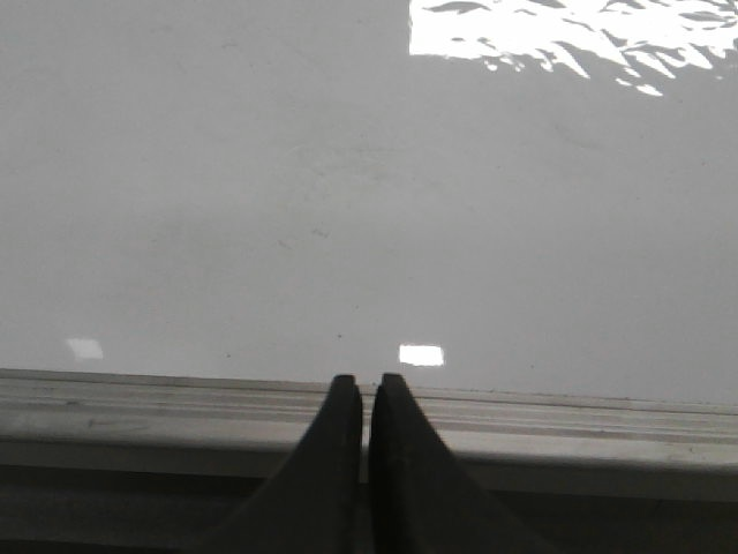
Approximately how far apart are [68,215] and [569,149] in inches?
6.33

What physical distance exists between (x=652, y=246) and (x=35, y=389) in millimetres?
197

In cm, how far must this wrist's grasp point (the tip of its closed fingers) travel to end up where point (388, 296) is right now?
6.6

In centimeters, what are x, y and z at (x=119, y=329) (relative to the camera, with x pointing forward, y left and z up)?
(17.8, 7.8, -2.3)

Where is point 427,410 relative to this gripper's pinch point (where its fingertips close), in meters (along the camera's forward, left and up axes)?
(0.059, -0.018, -0.015)

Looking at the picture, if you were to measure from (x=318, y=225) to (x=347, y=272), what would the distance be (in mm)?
18

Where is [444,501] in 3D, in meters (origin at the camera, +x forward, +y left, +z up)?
(0.071, -0.009, -0.031)

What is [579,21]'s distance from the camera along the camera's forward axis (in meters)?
0.191

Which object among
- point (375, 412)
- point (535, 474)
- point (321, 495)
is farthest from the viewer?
point (535, 474)

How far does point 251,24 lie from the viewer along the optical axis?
0.187m

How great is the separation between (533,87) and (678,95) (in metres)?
0.047

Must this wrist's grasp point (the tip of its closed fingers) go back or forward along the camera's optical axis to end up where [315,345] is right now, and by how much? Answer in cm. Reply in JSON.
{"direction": "forward", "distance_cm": 6.1}

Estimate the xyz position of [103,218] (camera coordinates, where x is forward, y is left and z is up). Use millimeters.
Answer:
(181, 84, 11)

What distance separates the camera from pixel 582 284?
18.0 cm

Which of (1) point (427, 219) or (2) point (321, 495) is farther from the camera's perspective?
(1) point (427, 219)

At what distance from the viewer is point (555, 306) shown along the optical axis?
179 mm

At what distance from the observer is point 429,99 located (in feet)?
0.607

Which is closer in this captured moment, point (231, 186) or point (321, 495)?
point (321, 495)

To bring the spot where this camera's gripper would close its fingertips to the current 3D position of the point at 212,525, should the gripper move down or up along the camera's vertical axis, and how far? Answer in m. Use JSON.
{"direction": "down", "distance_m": 0.050}

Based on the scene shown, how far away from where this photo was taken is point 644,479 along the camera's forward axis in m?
0.173

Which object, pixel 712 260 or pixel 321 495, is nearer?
pixel 321 495

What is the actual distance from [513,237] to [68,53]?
0.509 ft

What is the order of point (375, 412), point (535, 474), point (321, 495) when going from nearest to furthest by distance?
point (321, 495) → point (375, 412) → point (535, 474)

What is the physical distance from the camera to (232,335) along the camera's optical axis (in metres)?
0.178

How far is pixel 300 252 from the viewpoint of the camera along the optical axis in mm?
180

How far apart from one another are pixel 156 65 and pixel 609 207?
15.3cm

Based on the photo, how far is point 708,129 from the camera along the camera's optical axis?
0.605 feet
